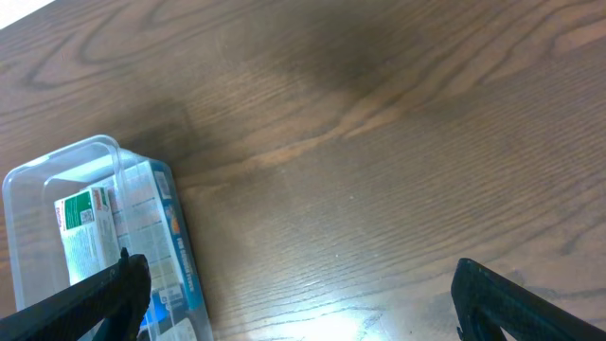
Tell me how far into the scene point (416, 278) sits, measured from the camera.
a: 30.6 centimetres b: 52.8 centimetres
a
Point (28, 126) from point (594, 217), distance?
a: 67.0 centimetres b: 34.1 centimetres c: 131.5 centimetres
a
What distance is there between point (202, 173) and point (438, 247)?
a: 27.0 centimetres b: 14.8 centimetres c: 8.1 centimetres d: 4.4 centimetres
a
